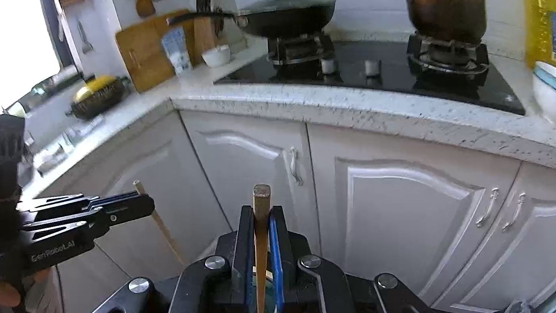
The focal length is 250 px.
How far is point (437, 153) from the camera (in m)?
0.336
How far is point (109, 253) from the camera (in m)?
0.627
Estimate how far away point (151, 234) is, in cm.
75.2
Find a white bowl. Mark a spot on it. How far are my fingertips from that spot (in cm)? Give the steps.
Where the fingertips would meet: at (257, 219), depth ≈ 12.9 cm
White bowl: at (218, 56), depth ≈ 86.3 cm
Forward = object depth - fingertip depth = 86.3 - 12.9 = 73.4 cm
Right of the fingertips ≈ -13.8 cm
Down from the fingertips ≈ -39.0 cm
Total distance = √(forward² + right² + down²) = √(73.4² + (-13.8)² + (-39.0)²) = 84.3 cm
